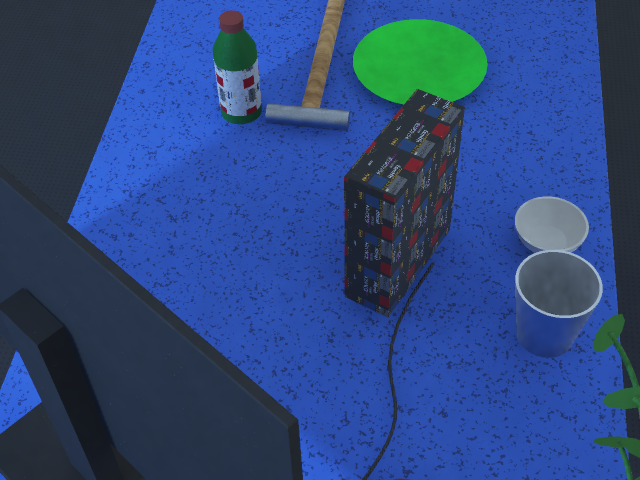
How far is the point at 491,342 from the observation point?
1072mm

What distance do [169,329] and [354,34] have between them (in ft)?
3.07

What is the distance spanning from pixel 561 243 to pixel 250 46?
45.7 centimetres

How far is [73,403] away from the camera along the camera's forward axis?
0.82 metres

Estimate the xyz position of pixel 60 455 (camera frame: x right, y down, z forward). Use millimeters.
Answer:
(-264, 219, 984)

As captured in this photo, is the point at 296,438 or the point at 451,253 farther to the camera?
the point at 451,253

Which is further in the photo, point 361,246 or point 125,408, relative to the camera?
point 361,246

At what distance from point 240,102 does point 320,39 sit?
18.2cm

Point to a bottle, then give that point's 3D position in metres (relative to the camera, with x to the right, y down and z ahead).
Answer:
(237, 70), at (-0.105, -0.216, 1.235)

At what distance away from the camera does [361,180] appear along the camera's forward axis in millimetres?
957

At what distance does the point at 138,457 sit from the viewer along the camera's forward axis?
2.799ft

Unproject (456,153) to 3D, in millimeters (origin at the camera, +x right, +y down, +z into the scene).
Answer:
(150, -95, 1067)

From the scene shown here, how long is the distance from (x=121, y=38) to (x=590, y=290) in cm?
191.9

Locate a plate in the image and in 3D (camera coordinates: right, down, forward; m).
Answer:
[419,60], at (0.141, -0.255, 1.377)

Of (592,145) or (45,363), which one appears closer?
(45,363)

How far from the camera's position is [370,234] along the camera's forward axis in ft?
3.30

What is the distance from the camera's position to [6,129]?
2.42m

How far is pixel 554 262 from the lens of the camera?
3.419ft

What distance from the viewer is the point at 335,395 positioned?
3.389 feet
